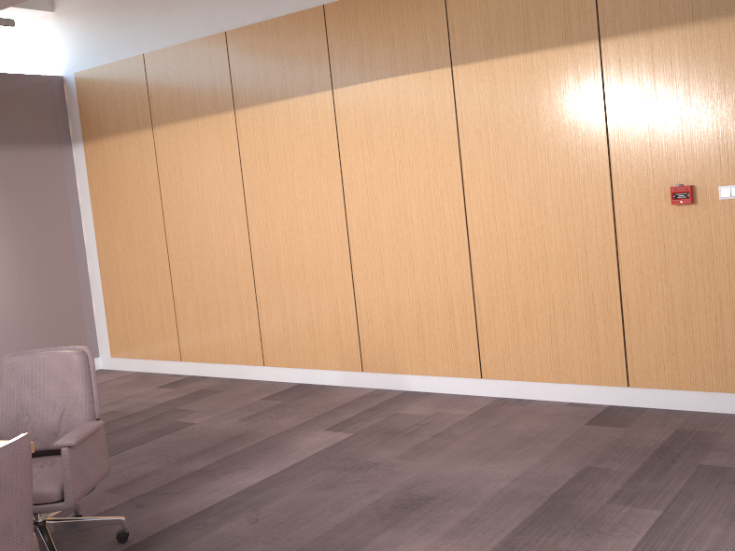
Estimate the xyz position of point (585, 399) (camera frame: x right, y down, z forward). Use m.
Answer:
(1.47, 0.83, 5.58)

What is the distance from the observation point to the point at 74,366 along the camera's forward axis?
4.14 meters

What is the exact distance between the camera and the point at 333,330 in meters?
6.80

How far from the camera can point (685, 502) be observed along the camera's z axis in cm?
383

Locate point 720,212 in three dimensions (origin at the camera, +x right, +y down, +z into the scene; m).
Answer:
(2.10, -0.38, 4.88)

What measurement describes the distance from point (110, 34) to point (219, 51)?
148cm

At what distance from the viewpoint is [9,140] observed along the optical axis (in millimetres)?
7989

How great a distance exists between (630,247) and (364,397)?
234 cm

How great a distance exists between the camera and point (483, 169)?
5.77m

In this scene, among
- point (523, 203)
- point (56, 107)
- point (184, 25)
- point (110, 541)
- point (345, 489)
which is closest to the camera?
point (110, 541)

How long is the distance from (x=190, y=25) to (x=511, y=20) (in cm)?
314

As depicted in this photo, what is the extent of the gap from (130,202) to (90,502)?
3.97 metres

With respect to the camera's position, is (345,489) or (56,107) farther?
(56,107)

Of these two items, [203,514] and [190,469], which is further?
[190,469]

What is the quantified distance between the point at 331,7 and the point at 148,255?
3132mm

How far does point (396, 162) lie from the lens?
619 cm

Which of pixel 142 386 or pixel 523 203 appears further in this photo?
pixel 142 386

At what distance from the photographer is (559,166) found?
214 inches

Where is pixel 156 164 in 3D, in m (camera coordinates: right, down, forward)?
(-1.98, -1.04, 7.79)

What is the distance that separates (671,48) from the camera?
4896mm

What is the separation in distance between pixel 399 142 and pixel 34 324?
14.1 ft

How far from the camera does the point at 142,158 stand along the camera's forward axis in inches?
311

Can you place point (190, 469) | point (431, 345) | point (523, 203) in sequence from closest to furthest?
point (190, 469), point (523, 203), point (431, 345)
